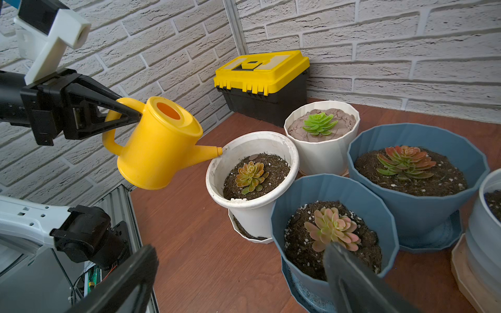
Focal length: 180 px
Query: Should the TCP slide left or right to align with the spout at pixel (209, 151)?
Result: left
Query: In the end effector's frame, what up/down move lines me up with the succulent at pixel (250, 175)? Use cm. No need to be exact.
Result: down 9
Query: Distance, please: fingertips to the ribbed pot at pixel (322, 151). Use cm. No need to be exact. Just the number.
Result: 28
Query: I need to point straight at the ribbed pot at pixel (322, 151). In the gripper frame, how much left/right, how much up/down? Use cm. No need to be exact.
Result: right 15 / down 6
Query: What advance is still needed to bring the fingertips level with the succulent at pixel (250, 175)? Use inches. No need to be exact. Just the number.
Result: 8
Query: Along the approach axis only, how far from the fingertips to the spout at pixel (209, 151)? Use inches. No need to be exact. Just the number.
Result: 10
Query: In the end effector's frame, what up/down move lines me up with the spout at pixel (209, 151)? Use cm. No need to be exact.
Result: down 6
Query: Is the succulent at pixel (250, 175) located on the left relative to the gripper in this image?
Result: No.
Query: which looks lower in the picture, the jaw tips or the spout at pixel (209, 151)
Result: The jaw tips.
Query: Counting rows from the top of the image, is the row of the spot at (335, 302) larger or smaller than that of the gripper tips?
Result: Larger.
